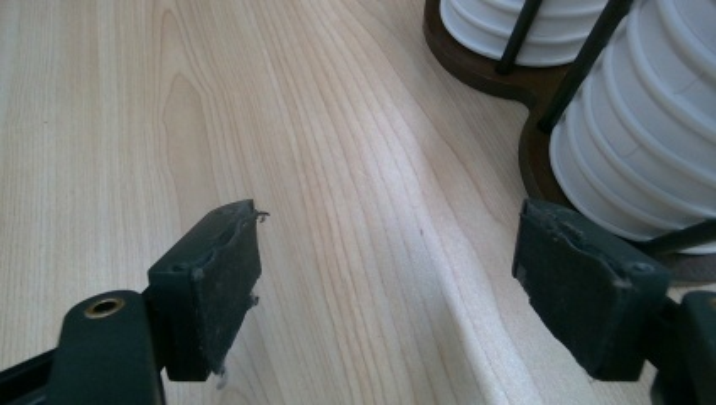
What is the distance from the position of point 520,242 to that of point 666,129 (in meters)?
0.055

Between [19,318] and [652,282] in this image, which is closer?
[652,282]

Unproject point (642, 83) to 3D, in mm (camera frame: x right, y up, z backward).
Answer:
(83, 35, -105)

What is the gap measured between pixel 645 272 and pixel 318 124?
156 mm

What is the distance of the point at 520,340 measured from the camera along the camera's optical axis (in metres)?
0.143

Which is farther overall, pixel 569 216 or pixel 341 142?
pixel 341 142

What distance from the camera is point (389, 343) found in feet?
0.479

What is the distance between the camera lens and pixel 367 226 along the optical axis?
16.6 centimetres

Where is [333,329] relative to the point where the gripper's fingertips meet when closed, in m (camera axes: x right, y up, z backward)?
(-0.018, -0.044, -0.037)

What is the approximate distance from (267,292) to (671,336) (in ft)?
0.440

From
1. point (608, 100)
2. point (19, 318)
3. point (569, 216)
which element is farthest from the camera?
point (19, 318)

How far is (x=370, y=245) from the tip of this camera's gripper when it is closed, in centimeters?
5.2

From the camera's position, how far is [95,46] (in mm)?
229

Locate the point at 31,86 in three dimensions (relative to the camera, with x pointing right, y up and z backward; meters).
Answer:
(-0.196, 0.070, -0.219)

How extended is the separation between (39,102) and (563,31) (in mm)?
282

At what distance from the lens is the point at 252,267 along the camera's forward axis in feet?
0.309

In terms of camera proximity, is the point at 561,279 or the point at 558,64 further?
the point at 558,64

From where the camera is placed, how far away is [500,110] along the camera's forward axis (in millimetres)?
186

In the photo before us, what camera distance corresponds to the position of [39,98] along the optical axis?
0.704 ft

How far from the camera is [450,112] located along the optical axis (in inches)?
7.40

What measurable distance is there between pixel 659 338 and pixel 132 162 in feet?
0.711

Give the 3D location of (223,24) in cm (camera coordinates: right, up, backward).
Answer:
(-8.3, 11.2, -22.8)

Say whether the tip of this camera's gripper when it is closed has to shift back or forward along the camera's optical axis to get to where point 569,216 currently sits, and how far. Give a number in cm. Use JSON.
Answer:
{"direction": "back", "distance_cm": 2.8}

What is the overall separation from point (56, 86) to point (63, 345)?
0.750 ft

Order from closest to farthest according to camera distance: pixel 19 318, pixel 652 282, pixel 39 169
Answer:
1. pixel 652 282
2. pixel 19 318
3. pixel 39 169

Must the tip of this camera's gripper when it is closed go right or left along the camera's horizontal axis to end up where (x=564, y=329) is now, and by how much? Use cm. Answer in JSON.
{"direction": "right", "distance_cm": 3.6}

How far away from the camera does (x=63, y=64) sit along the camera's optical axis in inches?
8.84
